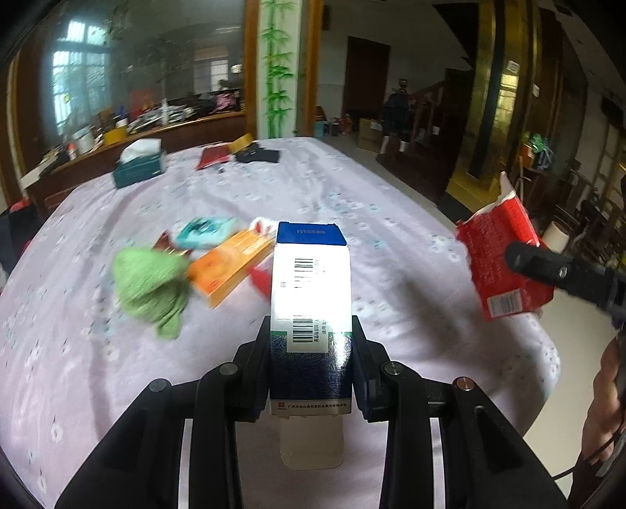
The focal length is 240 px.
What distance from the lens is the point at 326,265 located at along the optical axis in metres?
0.106

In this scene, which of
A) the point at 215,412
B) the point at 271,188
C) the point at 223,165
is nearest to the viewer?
the point at 215,412

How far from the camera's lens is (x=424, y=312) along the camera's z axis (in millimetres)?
224

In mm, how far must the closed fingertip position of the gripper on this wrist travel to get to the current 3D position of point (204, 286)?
130

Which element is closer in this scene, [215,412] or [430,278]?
[215,412]

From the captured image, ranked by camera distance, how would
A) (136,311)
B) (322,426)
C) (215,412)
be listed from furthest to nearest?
1. (136,311)
2. (322,426)
3. (215,412)

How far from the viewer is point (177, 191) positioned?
1.376ft

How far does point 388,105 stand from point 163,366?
3.151 meters

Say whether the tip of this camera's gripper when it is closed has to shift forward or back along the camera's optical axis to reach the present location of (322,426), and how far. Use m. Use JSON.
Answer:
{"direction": "back", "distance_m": 0.046}

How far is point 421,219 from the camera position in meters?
0.357

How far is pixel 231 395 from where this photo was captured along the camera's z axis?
0.067m

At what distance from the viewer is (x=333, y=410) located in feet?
0.284

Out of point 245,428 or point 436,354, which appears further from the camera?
point 436,354

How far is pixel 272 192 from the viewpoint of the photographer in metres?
0.415

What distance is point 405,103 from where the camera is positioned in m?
2.280

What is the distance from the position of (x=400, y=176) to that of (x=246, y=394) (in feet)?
9.550

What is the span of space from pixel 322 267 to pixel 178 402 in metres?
0.080

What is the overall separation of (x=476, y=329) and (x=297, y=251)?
0.217 meters

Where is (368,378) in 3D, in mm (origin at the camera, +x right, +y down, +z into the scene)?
(20, 41, 76)

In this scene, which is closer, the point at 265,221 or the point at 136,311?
the point at 136,311

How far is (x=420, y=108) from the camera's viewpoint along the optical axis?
2.421 m

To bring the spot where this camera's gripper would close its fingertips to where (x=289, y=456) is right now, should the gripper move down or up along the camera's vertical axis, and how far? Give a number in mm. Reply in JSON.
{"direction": "down", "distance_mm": 53}

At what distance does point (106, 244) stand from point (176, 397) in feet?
1.196

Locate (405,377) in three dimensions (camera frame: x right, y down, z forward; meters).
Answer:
(0.033, 0.041, 0.072)

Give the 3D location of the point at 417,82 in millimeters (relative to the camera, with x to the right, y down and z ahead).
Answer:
(2110, -3533, 3445)

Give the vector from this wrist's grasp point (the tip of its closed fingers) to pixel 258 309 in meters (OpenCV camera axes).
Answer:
(-0.050, 0.012, 0.093)

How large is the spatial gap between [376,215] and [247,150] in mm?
387
